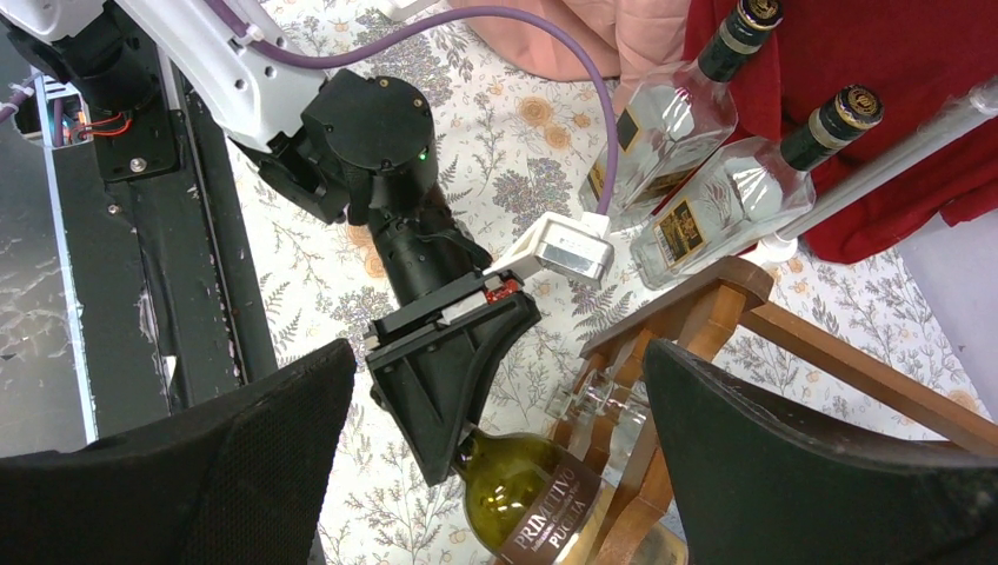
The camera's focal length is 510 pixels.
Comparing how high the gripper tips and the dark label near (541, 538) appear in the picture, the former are higher.
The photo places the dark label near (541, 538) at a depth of 10.6 in.
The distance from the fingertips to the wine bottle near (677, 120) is 11.9 in.
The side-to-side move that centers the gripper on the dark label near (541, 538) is 0.8 in to the right.
